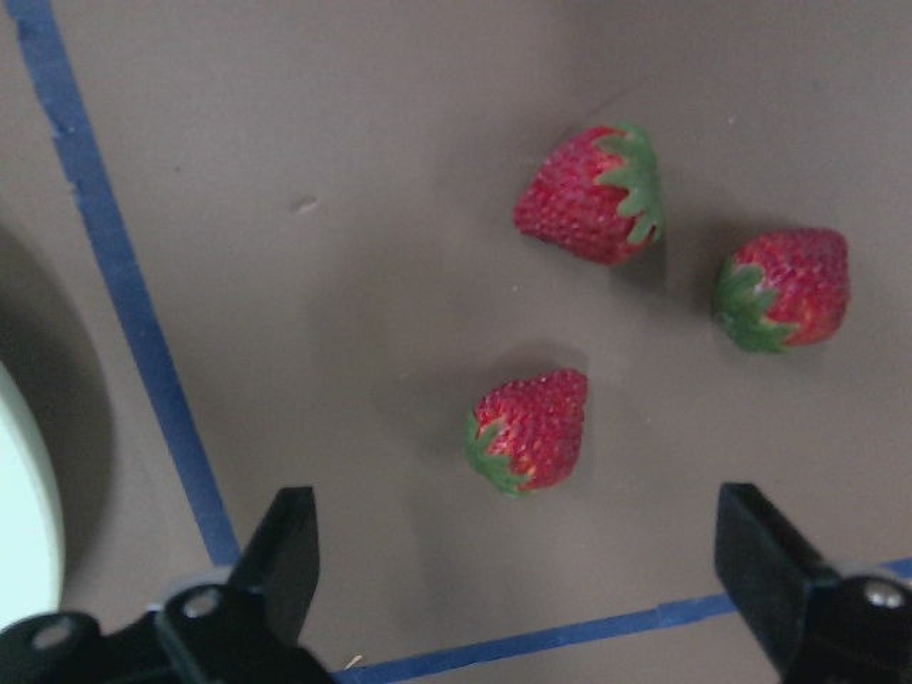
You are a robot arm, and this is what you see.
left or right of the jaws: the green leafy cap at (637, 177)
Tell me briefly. Horizontally, the green leafy cap at (637, 177) is offset from the gripper to the right.
